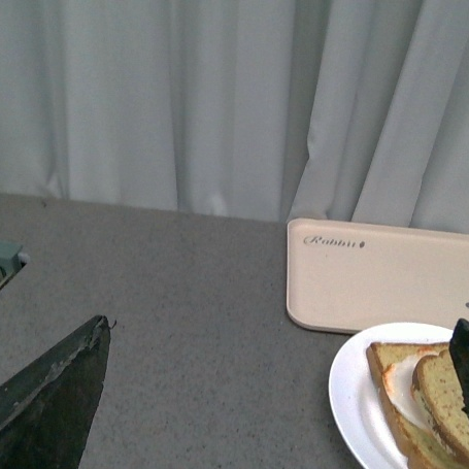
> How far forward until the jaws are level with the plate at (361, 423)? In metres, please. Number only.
0.167
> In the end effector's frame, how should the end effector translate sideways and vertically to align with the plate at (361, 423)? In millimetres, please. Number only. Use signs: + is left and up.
(-102, -254)
